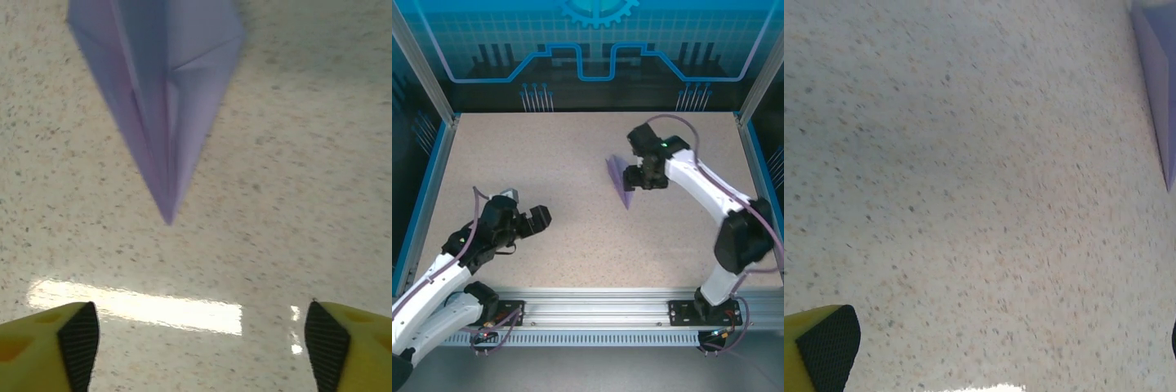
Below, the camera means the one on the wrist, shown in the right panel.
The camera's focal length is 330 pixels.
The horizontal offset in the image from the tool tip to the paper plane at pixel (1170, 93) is 0.165 m right.
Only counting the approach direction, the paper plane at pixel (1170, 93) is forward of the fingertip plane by 0.300 m.
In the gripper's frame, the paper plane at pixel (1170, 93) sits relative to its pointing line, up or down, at 0.018 m up.
